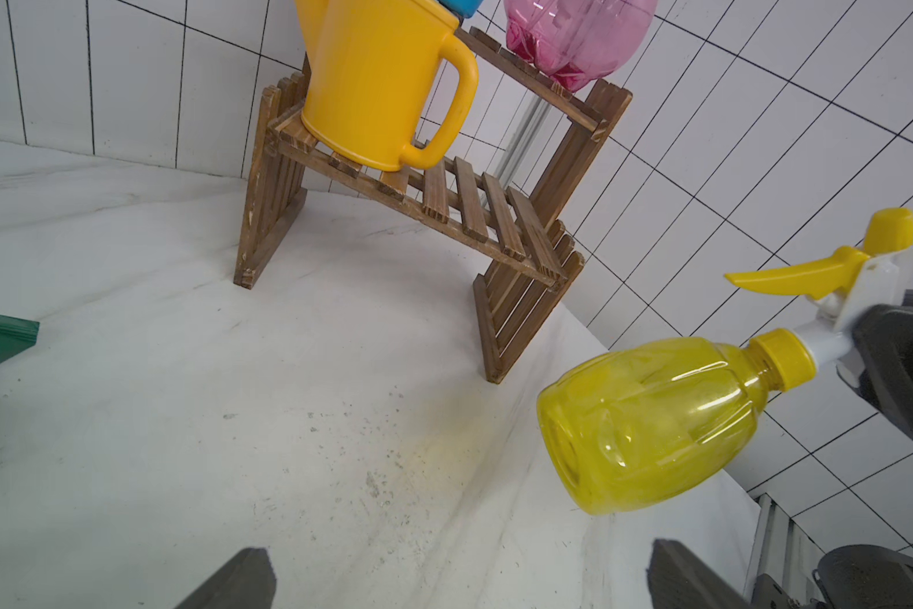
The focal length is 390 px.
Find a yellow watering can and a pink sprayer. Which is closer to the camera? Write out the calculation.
Yellow watering can: pixel (380, 40), depth ≈ 27.2 cm
Pink sprayer: pixel (577, 32), depth ≈ 32.4 cm
Compare the depths: 27.2 < 32.4
Closer to the camera: yellow watering can
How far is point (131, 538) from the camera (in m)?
0.206
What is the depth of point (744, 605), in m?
0.069
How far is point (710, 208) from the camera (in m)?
0.611
